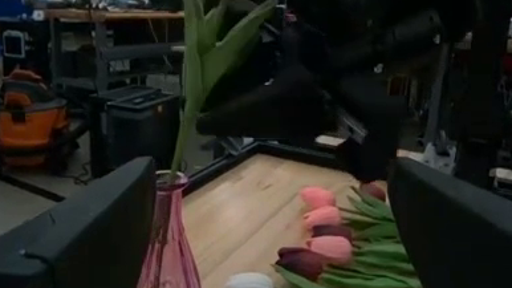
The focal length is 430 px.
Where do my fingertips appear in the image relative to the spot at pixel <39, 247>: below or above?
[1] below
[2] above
2
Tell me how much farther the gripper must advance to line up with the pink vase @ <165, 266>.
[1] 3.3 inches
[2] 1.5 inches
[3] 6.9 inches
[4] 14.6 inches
3
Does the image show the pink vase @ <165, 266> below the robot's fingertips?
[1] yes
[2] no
1
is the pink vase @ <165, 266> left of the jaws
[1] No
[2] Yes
2
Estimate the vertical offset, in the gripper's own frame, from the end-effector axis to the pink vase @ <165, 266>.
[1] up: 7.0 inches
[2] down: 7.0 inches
2
